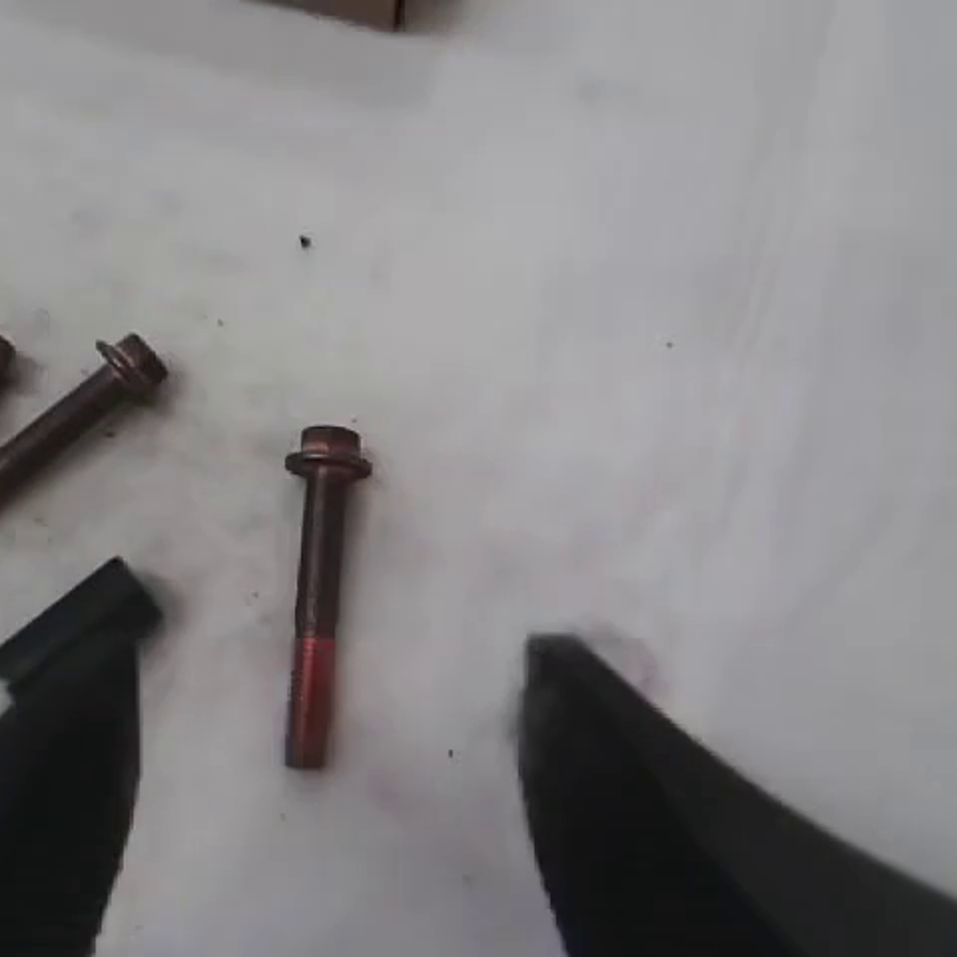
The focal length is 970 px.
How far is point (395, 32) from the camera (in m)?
0.293
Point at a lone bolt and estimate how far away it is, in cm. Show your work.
Location: (321, 597)
Endpoints: (328, 425), (328, 760)
Apparent size = 760 − 425 = 335 px
Actual size ≈ 7.4 cm
Depth = focal length × actual size / apparent size = 970 × 7.4 / 335 = 21.4 cm
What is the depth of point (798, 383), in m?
0.248
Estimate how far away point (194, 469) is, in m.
0.236
